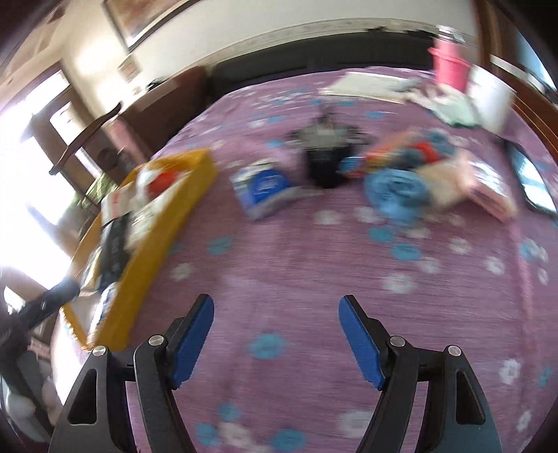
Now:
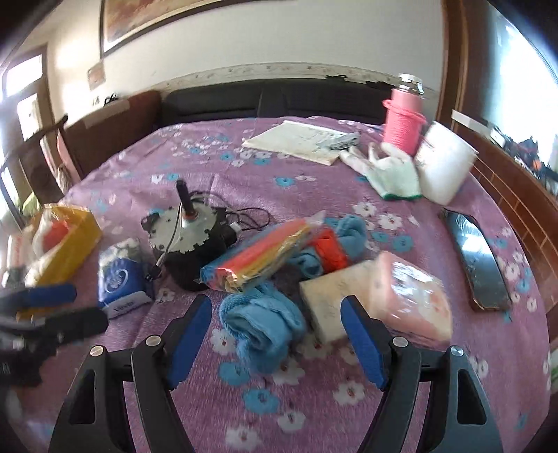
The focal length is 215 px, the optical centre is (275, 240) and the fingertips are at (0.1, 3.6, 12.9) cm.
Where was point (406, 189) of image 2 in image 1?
[466, 119]
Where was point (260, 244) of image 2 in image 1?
[384, 142]
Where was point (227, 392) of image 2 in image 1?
[378, 248]
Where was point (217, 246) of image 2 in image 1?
[348, 148]
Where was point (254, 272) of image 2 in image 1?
[390, 156]
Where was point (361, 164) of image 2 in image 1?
[427, 101]
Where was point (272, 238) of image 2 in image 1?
[391, 140]
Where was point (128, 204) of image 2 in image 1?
[239, 145]
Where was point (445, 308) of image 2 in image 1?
[510, 195]
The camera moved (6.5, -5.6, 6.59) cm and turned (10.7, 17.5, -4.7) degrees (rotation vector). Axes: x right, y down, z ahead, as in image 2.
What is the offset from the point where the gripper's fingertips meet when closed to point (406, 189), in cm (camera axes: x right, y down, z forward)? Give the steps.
In image 1: (466, 119)
Lens distortion: too large to triangulate
Depth ~ 24.4 cm
Right of the camera ~ 17.6 cm
Down from the camera ~ -6.9 cm
Offset = (right, down, depth) - fingertips = (17.6, -6.9, 24.4) - (0.1, 3.6, 12.9) = (17.5, -10.5, 11.5) cm
Between the fingers? no
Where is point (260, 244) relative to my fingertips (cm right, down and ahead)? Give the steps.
In image 1: (384, 142)
Lens distortion: too large to triangulate
Depth ~ 14.5 cm
Right of the camera = (x - centre x) * depth / focal length = (260 - 275) * 14.5 / 215 = -1.0 cm
Down from the camera = (y - centre y) * depth / focal length = (244 - 240) * 14.5 / 215 = 0.3 cm
Offset = (right, down, depth) - fingertips = (-1.0, 0.3, 14.5) - (0.1, 3.6, 12.9) = (-1.1, -3.3, 1.6) cm
Between the fingers? no
